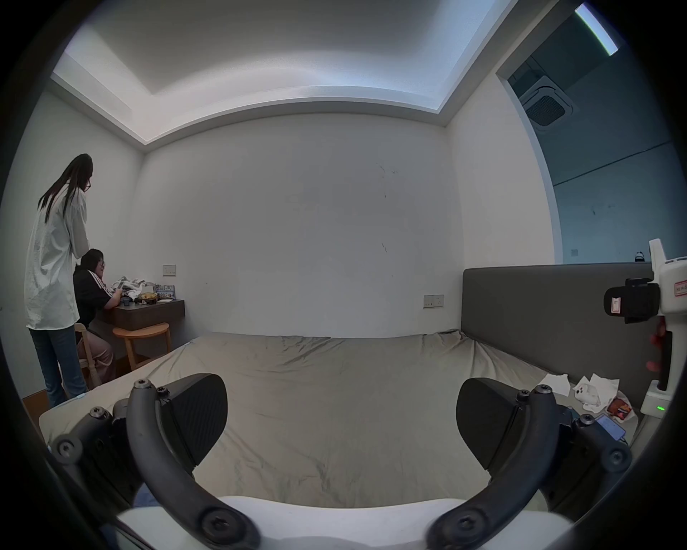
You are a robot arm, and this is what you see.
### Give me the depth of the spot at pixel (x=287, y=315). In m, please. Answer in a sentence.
The camera sees the spot at pixel (x=287, y=315) at a depth of 1.39 meters.

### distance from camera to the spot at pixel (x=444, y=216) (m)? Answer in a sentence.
The spot at pixel (x=444, y=216) lies at roughly 1.44 meters from the camera.

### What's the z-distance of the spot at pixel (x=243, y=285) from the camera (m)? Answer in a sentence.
The spot at pixel (x=243, y=285) lies at roughly 1.37 meters from the camera.

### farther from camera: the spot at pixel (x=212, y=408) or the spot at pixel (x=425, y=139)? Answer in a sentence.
Between the spot at pixel (x=425, y=139) and the spot at pixel (x=212, y=408), the one that lies farther from the camera is the spot at pixel (x=425, y=139).

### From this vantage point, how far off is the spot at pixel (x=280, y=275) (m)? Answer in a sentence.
The spot at pixel (x=280, y=275) appears at a camera distance of 1.39 meters.

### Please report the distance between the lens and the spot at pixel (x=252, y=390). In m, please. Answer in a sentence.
From the lens, the spot at pixel (x=252, y=390) is about 0.68 meters away.

